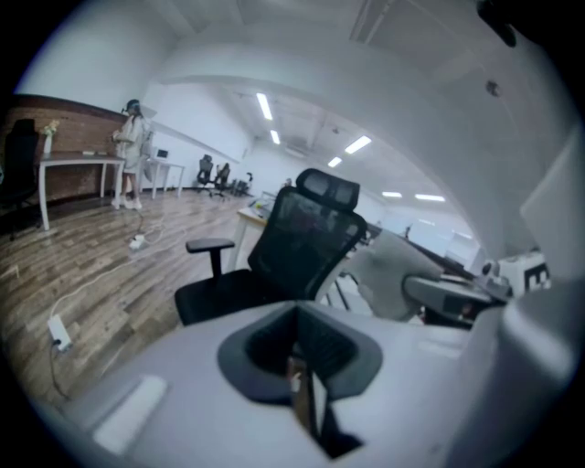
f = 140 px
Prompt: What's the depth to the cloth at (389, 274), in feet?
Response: Approximately 0.5 feet.

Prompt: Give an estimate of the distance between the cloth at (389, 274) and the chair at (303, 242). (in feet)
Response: Approximately 1.8 feet.

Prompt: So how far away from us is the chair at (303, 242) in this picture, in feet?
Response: Approximately 2.3 feet.

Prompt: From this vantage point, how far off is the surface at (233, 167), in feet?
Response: Approximately 17.6 feet.

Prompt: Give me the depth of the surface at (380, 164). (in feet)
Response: Approximately 14.0 feet.

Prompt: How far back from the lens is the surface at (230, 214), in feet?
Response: Approximately 10.1 feet.

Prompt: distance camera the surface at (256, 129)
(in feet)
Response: Approximately 16.6 feet.

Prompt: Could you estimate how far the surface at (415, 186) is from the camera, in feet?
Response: Approximately 13.5 feet.

